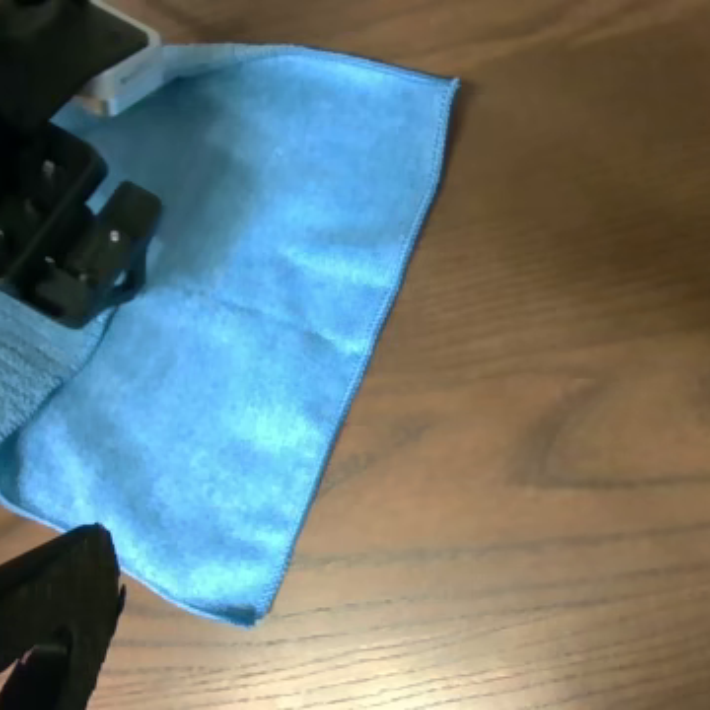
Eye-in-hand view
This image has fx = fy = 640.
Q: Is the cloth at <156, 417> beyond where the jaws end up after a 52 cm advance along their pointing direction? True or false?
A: false
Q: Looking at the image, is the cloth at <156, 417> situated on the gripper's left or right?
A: left
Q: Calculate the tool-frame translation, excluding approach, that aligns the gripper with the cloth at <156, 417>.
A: 14.0 cm left and 9.7 cm down
